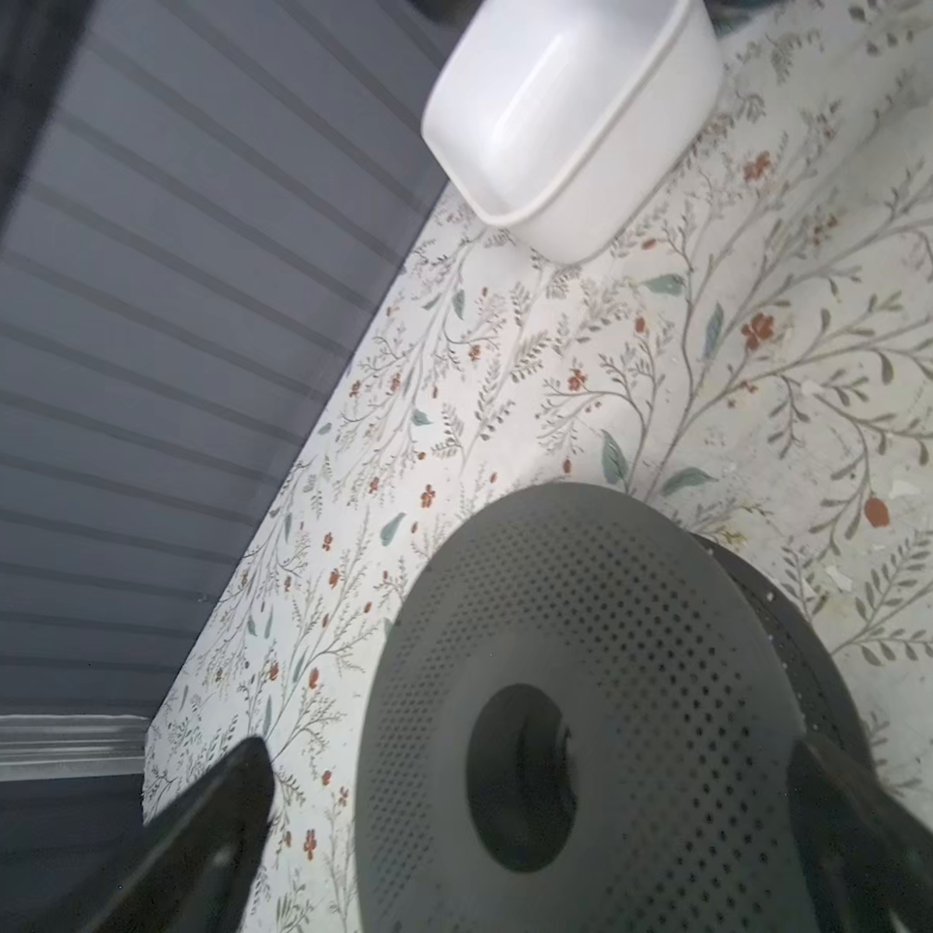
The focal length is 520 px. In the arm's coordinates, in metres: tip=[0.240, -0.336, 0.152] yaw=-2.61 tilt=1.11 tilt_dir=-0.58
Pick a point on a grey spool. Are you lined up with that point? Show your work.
Grey spool: at (582, 727)
Where the gripper would land if it went straight down: (701, 762)
Offset right in the picture ≈ -0.041 m
Offset up in the picture ≈ 0.009 m
Picture right, in the arm's axes = (cos(yaw), sin(yaw)) = (cos(-2.61), sin(-2.61)) = (-0.862, -0.507)
Picture up, in the arm's axes = (-sin(yaw), cos(yaw)) = (0.507, -0.862)
Move = offset right × picture right + offset up × picture up = -0.041 × (-0.862, -0.507) + 0.009 × (0.507, -0.862) = (0.040, 0.013) m
New position = tip + move = (0.240, -0.336) + (0.040, 0.013) = (0.280, -0.323) m
Length of the move = √(0.040² + 0.013²) = 0.042 m
Lined up (within 0.02 m)? 0.042 ≥ 0.02, so no
